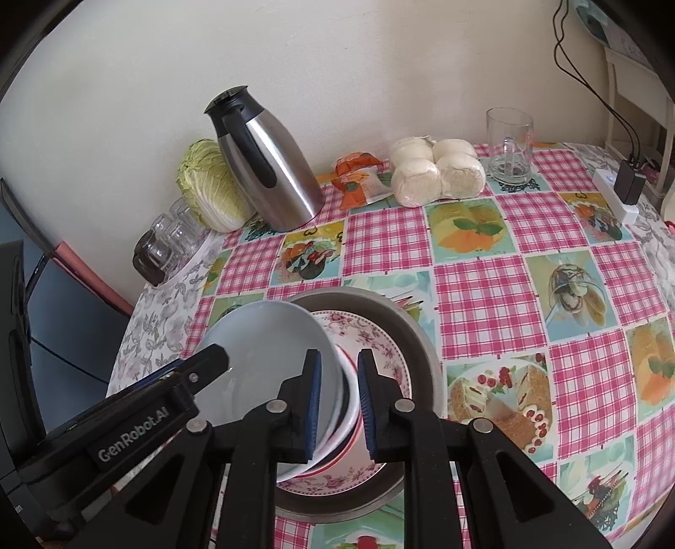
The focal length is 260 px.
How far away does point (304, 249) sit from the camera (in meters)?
0.42

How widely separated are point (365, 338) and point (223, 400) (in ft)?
0.48

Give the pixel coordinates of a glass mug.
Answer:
(508, 148)

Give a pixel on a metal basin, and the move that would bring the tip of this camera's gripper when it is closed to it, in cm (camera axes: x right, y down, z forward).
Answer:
(418, 338), offset (6.9, 0.4, 8.3)

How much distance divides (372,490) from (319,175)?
0.61 m

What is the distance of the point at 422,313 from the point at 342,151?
0.43m

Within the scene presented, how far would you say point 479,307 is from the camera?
0.855ft

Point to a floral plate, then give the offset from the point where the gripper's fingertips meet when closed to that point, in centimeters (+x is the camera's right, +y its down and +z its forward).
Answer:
[371,338], offset (3.3, 0.9, 11.3)

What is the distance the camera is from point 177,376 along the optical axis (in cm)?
8.5

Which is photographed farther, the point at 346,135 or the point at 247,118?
the point at 346,135

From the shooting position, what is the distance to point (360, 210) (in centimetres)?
42.1

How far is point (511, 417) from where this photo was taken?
18.5 centimetres

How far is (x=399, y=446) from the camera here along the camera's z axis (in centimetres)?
6.4

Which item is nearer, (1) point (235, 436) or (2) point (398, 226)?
(1) point (235, 436)

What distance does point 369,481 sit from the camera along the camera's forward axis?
159mm

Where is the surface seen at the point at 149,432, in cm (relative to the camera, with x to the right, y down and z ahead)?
(-6.3, 4.8, 6.1)

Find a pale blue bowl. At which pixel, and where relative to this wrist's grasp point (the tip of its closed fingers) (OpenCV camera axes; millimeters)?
[262,338], offset (-51, -4, 39)

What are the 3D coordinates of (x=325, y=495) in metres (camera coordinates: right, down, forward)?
(-0.009, 0.163, 0.160)

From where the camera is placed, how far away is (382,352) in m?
0.23

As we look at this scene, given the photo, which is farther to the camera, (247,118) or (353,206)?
(353,206)

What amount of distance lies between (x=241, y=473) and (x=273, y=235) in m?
0.47
